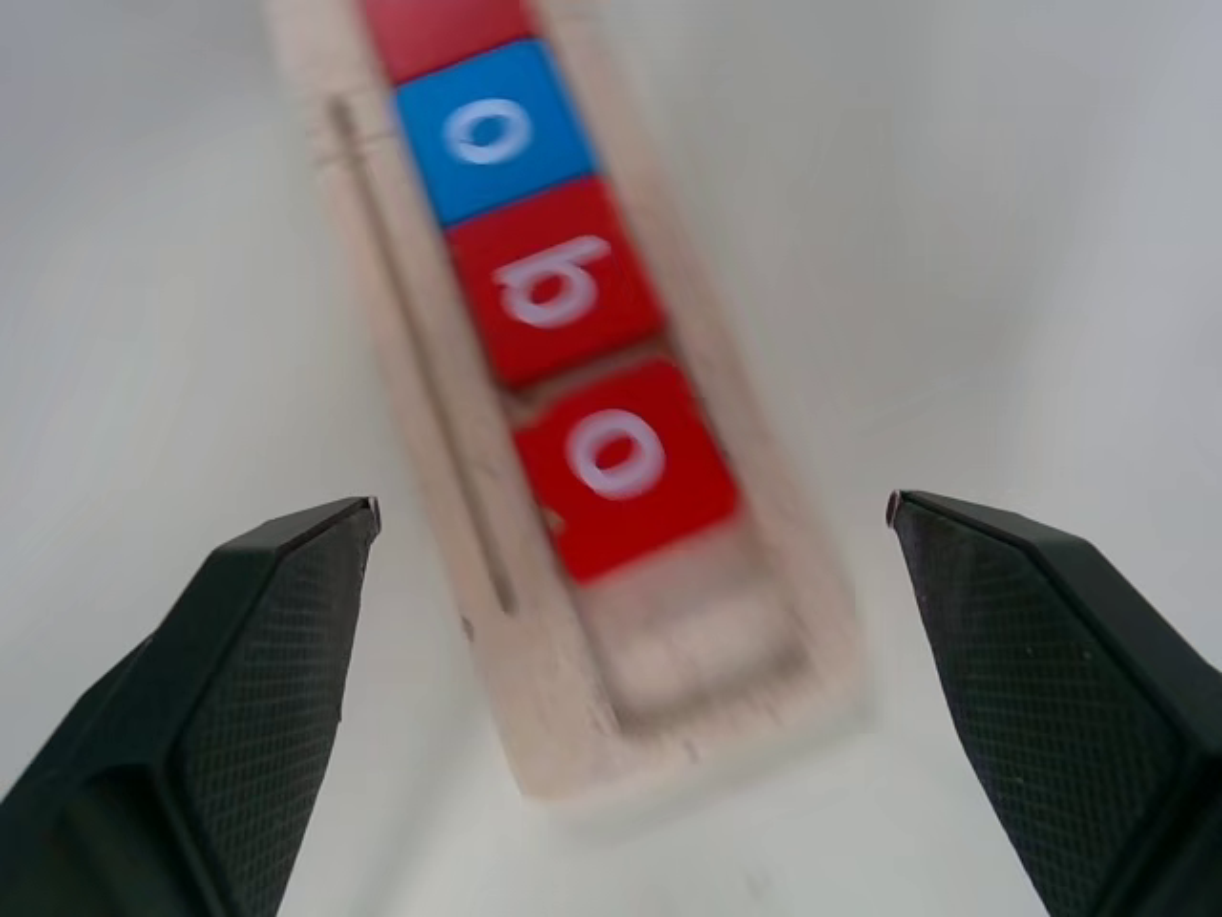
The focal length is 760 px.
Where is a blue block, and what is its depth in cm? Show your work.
Location: (489, 123)
Edge pixels: (417, 158), (567, 101)
Span in the image = sqrt((567 - 417)**2 + (158 - 101)**2) = 160 px
Physical span ~ 2.9 cm
Distance = focal length * physical span / span in the image = 760 * 2.9 / 160 = 13.8 cm
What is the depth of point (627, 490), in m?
0.12
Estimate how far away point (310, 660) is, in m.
0.08
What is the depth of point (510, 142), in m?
0.13
